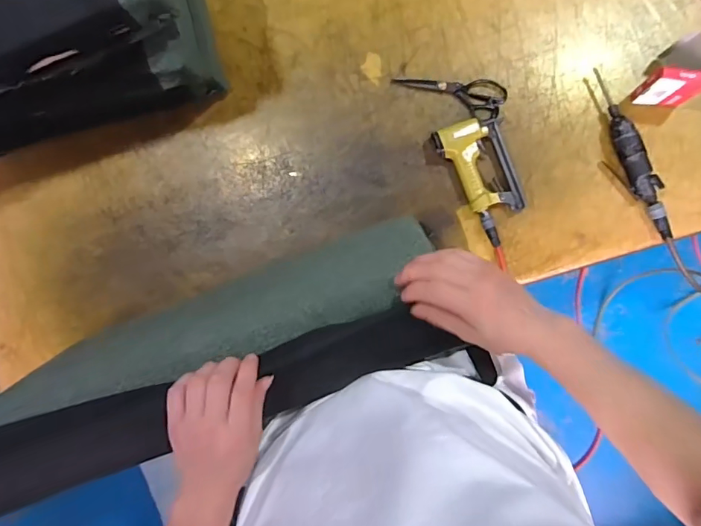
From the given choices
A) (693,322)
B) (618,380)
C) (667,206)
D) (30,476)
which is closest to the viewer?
(618,380)

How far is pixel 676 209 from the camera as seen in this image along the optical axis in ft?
2.790

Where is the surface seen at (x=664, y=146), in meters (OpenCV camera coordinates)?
(0.610, -0.226, 0.866)

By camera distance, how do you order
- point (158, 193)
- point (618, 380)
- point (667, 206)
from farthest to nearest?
point (158, 193) → point (667, 206) → point (618, 380)

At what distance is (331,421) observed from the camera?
18.88 inches

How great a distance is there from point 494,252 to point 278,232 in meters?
0.428

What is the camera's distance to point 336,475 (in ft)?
1.303

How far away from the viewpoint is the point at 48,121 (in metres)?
0.945

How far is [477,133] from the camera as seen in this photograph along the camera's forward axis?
0.856m

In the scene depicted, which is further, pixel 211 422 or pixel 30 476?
pixel 30 476

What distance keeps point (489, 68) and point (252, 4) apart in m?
0.495

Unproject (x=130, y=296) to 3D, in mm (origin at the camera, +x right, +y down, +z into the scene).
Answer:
(-442, 66, 995)

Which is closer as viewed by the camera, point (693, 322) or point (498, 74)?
point (498, 74)

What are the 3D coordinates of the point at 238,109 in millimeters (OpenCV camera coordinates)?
(-223, -309, 956)

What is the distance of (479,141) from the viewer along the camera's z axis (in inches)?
34.67

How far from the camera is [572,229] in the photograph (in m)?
0.883

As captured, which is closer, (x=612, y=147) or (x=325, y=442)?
(x=325, y=442)

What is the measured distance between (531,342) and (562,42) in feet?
2.278

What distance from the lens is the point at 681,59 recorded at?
2.607 feet

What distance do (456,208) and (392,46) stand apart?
13.57 inches

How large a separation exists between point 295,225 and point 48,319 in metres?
0.547

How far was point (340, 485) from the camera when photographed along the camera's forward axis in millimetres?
380

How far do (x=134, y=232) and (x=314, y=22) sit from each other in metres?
0.555
